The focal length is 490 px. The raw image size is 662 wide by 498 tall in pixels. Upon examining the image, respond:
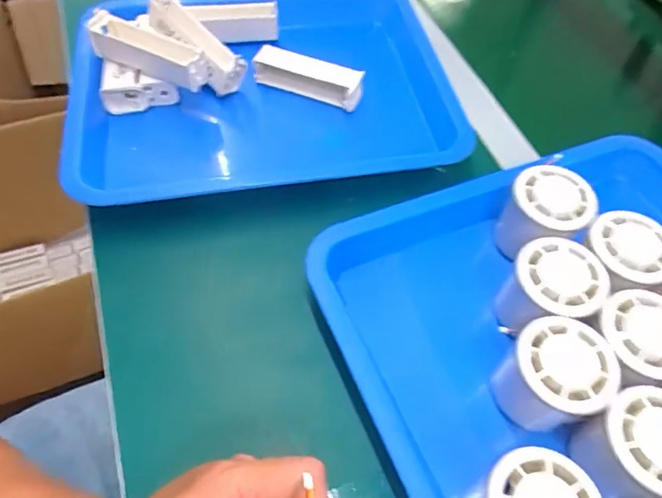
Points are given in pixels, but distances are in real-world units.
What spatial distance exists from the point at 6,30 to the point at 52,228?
1.593 ft

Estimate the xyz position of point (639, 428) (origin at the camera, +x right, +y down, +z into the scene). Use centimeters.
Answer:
(16.8, 9.8, 26.5)

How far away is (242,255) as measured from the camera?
0.395 meters

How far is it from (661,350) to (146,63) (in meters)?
0.451

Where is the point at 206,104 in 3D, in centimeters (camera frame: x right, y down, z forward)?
(-11.9, -13.9, 47.9)

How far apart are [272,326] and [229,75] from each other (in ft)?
0.802

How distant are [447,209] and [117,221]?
0.261 m

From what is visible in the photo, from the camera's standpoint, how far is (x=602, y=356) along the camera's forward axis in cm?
28.6

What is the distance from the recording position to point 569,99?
1.154 m

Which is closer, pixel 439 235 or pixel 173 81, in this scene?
pixel 439 235

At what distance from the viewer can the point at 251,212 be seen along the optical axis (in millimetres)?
419

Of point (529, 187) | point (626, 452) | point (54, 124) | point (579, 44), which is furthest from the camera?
point (579, 44)

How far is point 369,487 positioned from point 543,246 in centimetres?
19.1

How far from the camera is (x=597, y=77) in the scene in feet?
3.527

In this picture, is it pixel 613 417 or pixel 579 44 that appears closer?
pixel 613 417

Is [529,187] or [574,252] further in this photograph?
[529,187]

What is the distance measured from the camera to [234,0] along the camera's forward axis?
1.700 ft

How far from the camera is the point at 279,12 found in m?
0.530

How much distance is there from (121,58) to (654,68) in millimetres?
998

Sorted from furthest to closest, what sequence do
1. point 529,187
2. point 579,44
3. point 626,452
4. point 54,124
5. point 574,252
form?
point 579,44 > point 54,124 > point 529,187 > point 574,252 > point 626,452

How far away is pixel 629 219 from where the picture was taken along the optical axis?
1.115 ft

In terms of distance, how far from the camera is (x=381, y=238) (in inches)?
14.66

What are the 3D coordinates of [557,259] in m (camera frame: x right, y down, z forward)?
(0.149, 0.007, 0.322)
